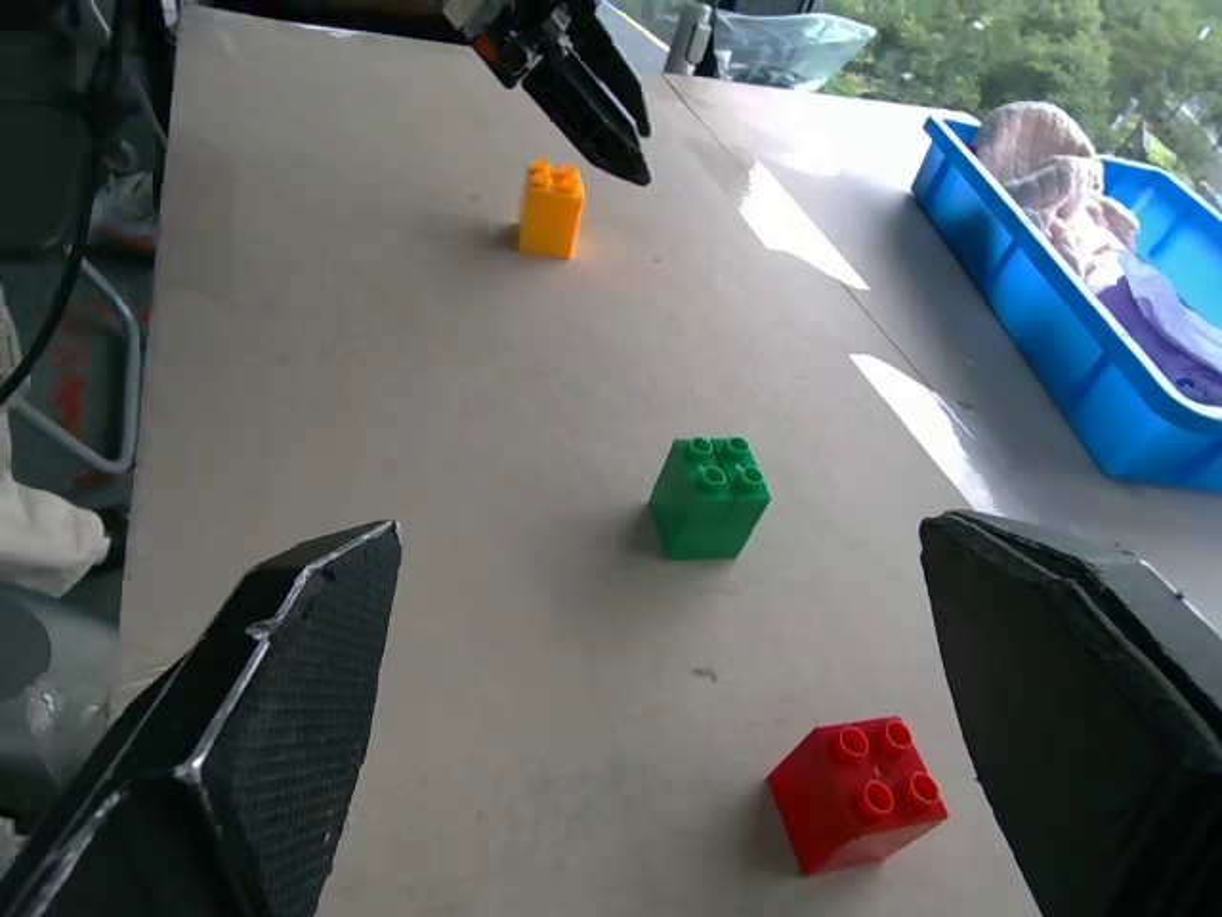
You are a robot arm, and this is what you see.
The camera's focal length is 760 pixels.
- If x-coordinates increased from the right edge toward the left edge, would the red cube @ (854, 791) have a lower x-coordinate than the yellow-orange cube @ (554, 195)?
- Yes
- Shove the red cube @ (854, 791) toward the yellow-orange cube @ (554, 195): does it go left or right in this picture?
- Left
- If the red cube @ (854, 791) were moved to exactly where the yellow-orange cube @ (554, 195) is, would it look smaller in the photo?
- Yes
